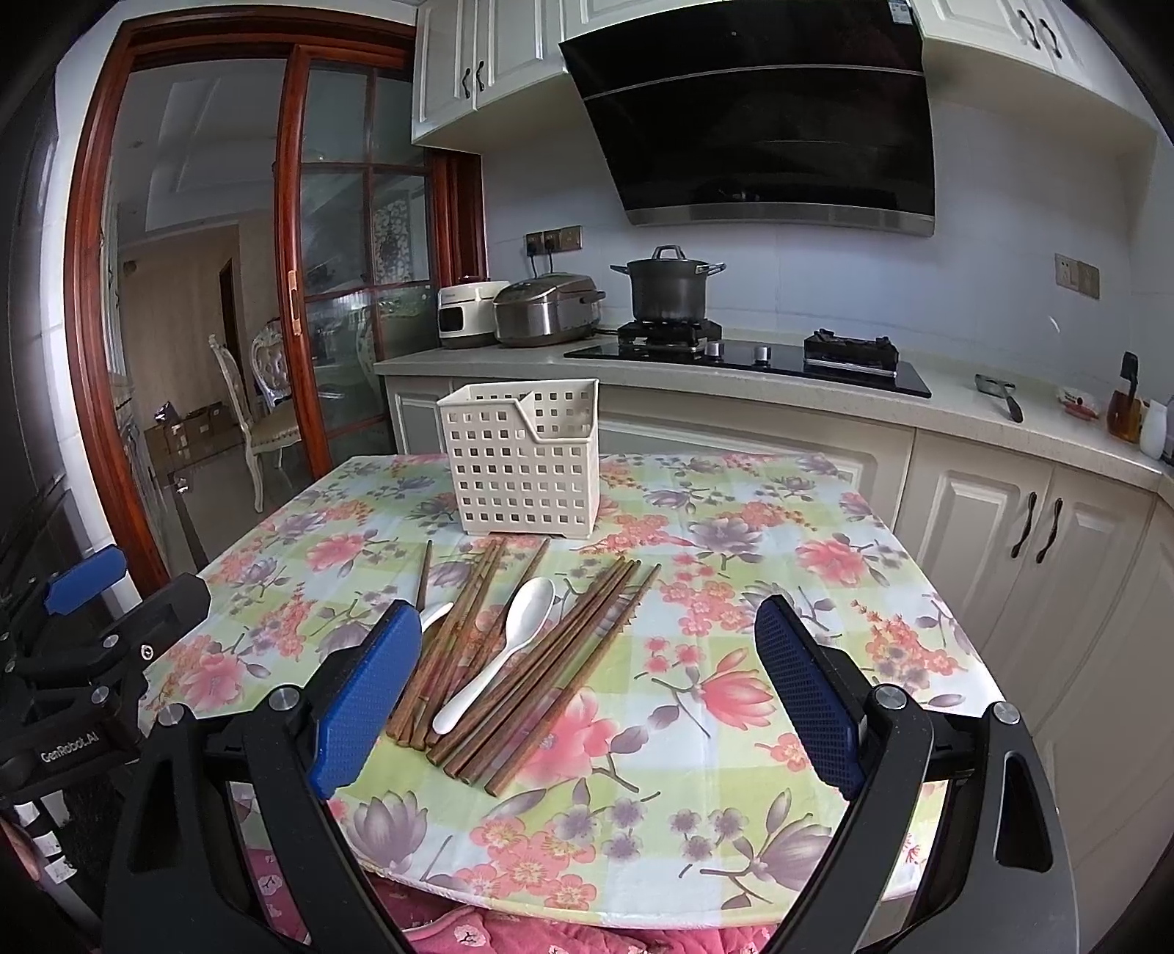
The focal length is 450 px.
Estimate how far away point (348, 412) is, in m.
1.501
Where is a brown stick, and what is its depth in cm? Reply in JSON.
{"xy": [503, 776], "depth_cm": 21.5}
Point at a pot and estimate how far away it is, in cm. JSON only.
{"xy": [666, 286], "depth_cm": 98.8}
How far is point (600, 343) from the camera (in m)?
1.206
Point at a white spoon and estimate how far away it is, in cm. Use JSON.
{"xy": [532, 604], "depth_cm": 34.7}
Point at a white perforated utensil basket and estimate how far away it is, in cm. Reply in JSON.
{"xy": [523, 442], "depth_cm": 42.1}
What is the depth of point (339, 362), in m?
1.417
